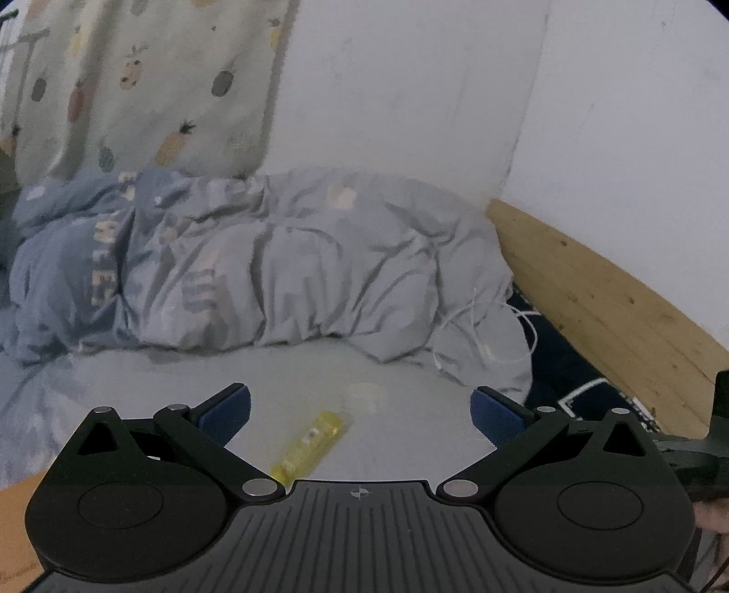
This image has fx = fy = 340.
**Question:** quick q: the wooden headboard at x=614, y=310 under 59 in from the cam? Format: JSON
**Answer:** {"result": true}

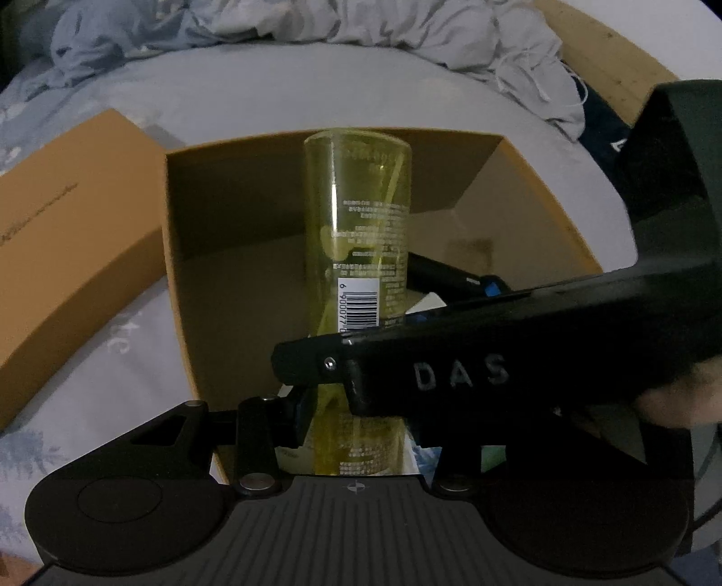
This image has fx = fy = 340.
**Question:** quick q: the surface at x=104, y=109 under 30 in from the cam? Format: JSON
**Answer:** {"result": true}

